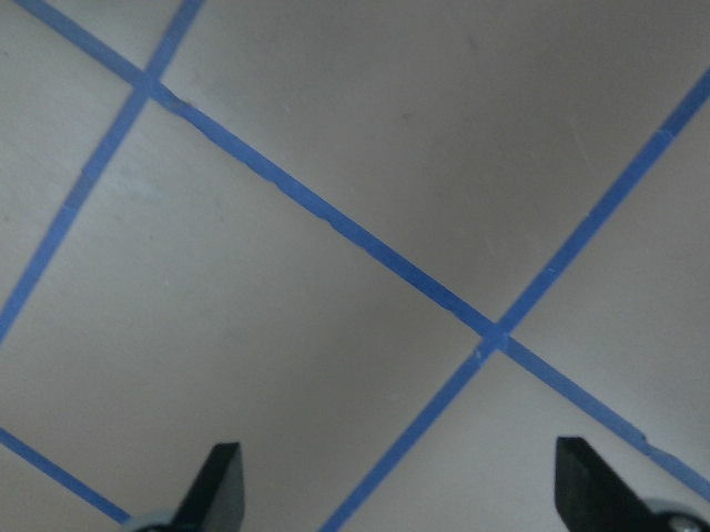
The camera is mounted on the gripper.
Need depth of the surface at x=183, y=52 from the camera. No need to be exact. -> 27 centimeters
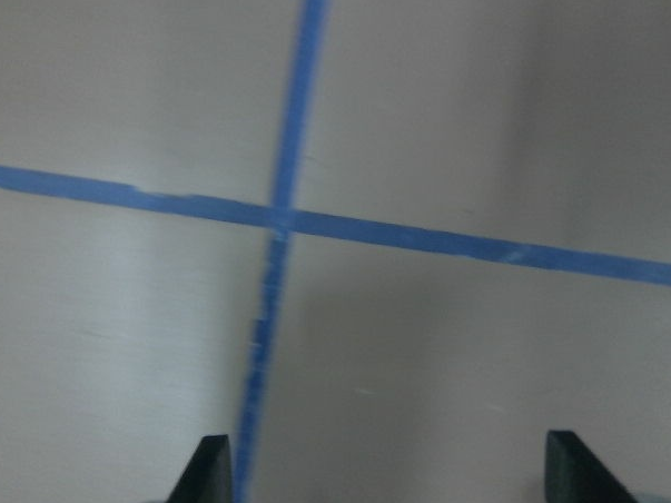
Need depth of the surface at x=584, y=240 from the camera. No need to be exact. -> 22 centimeters
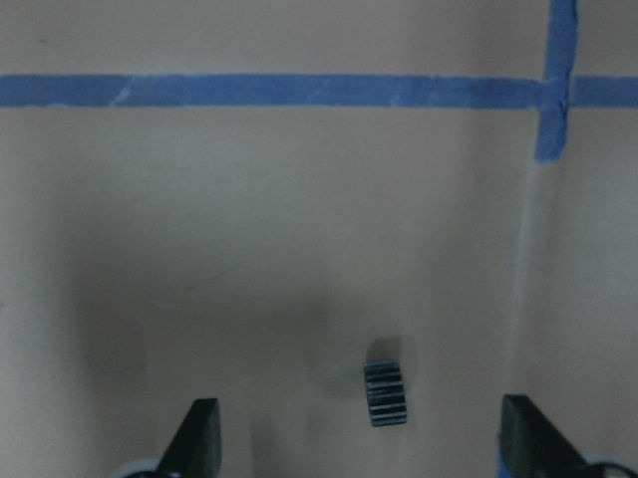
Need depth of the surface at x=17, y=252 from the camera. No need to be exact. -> 16 centimeters
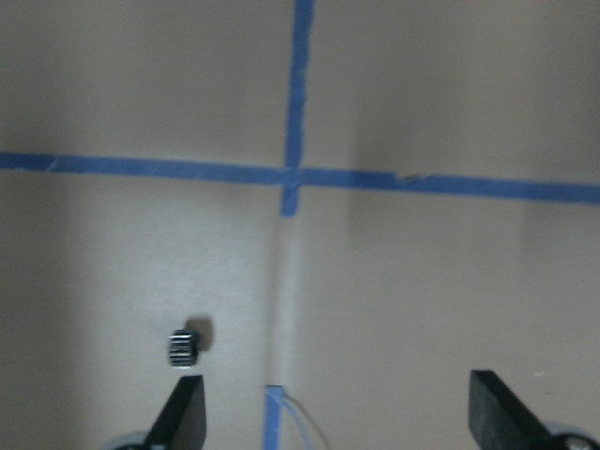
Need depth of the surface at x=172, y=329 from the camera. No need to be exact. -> 26 centimeters
